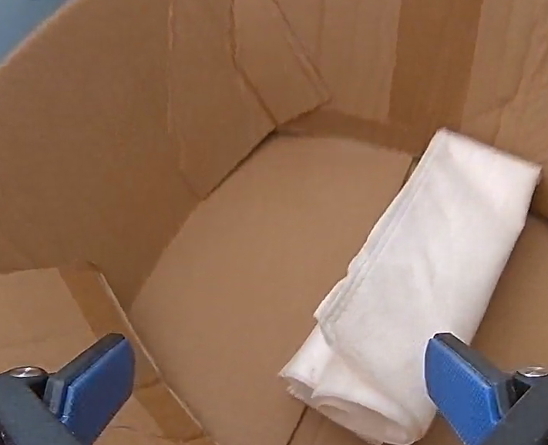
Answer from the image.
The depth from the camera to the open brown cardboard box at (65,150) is 27.6 centimeters.
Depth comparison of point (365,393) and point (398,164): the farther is point (398,164).
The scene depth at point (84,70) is 27.3 centimeters.
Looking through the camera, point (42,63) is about 25.0 centimeters away.
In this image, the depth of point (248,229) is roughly 36.3 centimeters.
